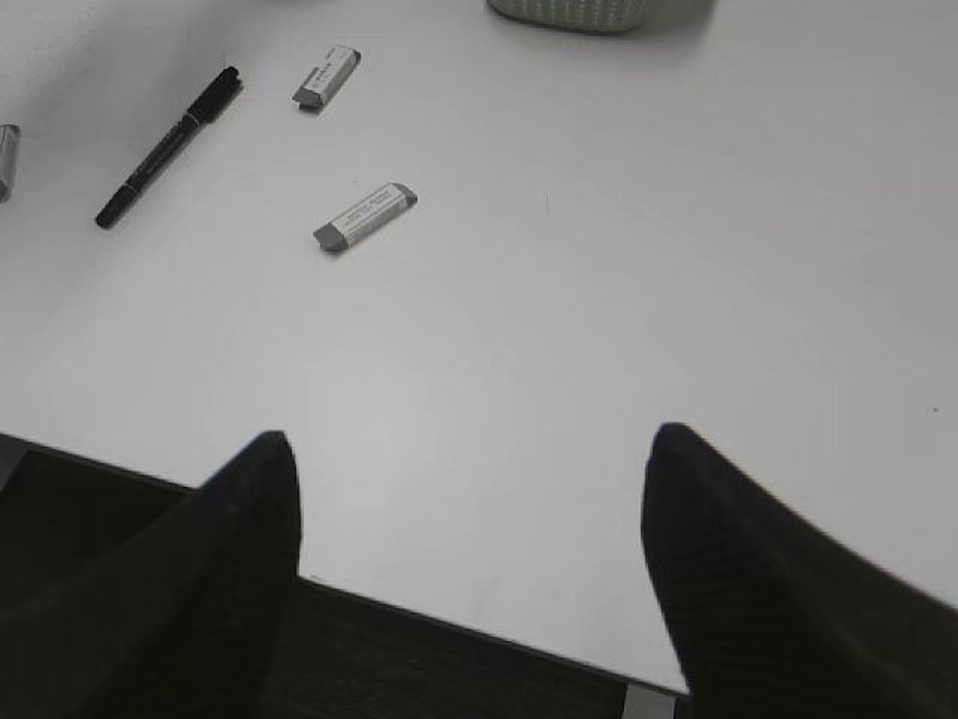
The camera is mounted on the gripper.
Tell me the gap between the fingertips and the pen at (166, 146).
around 405 mm
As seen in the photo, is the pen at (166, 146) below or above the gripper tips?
above
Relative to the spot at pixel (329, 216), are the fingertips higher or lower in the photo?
lower
